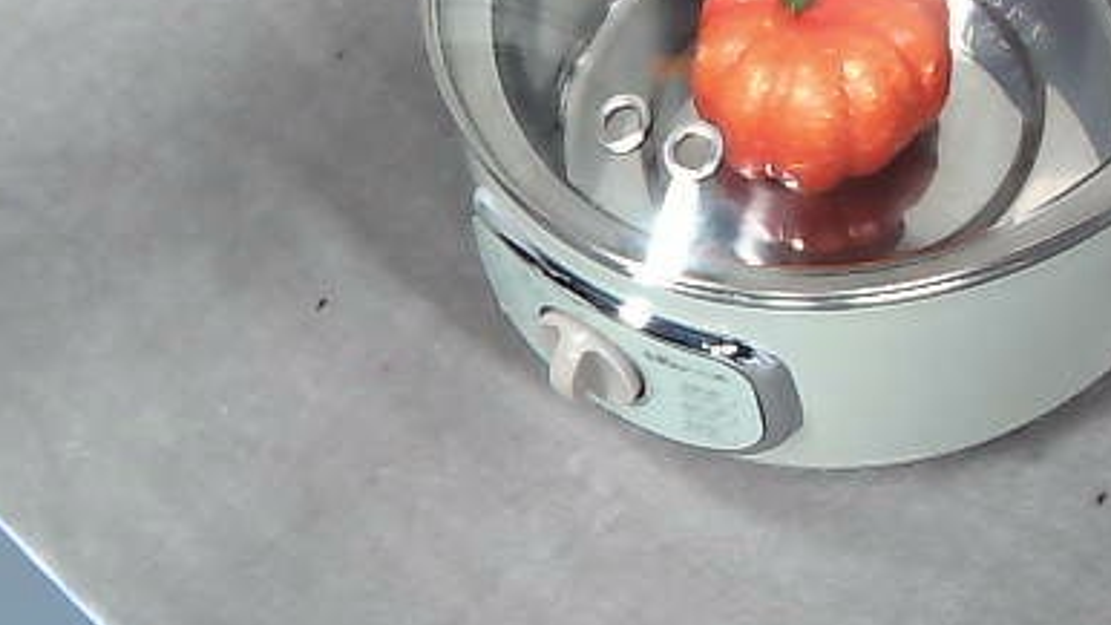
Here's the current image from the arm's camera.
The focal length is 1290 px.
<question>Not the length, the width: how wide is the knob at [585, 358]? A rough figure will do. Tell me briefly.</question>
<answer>Close to 35 mm.</answer>
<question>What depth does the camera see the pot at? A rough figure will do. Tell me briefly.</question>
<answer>The camera is 336 mm from the pot.</answer>
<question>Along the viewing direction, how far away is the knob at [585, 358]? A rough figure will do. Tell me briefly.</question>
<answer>The knob at [585, 358] sits about 388 mm away.</answer>
